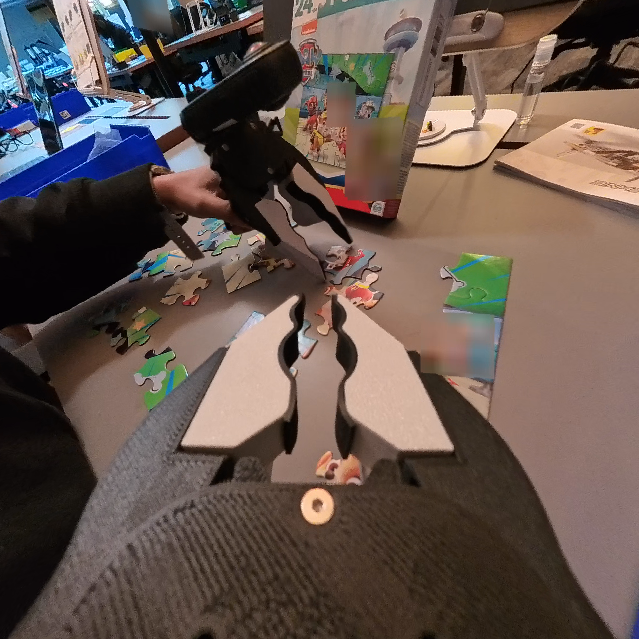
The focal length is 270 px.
### In three-dimensional space, how far apart are pixel (559,520) and pixel (309,427)? Use centimeters.
15.5 centimetres

### In three-dimensional space, how far apart are pixel (41,418) and pixel (181,345)? Use centimeters.
12.2 centimetres

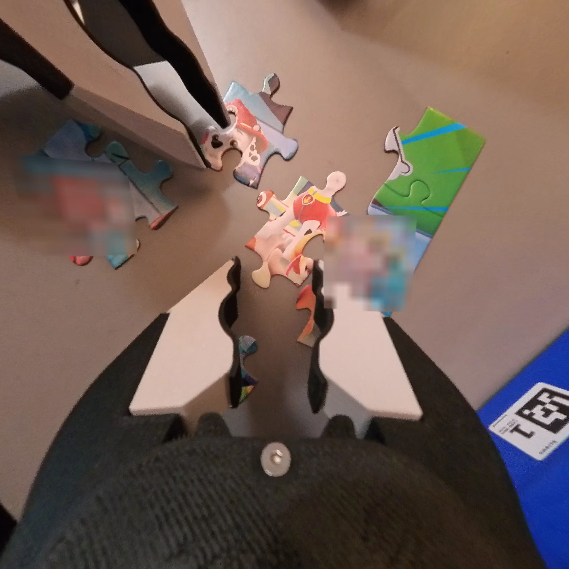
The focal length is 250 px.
### In three-dimensional space, how far apart are pixel (242,465) and pixel (159,200)? Use centimeters.
16.0 centimetres

### In three-dimensional space, how far apart are pixel (36,101) and pixel (0,442)? Use centimeters.
21.8 centimetres

